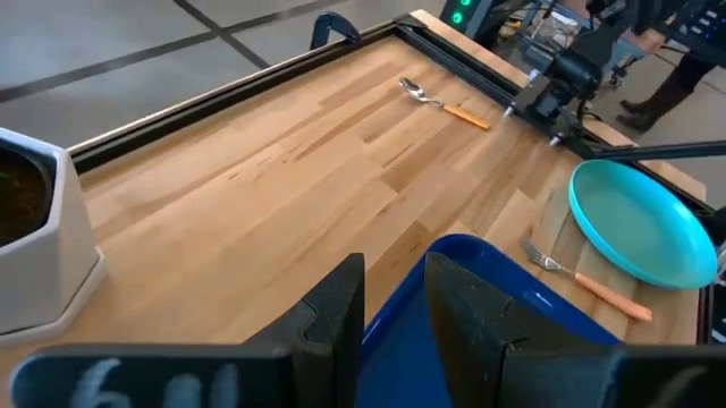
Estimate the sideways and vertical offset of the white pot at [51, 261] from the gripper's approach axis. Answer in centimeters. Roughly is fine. left: 24 cm, down: 7 cm
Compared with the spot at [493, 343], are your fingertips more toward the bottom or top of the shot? top
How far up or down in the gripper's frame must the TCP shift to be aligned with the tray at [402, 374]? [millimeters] down: 242 mm
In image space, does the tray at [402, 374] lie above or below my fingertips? below
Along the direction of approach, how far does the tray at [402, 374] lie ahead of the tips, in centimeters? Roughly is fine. 21 cm
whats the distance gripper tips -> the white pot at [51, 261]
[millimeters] 288 mm
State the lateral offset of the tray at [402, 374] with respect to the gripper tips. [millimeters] right: 27 mm
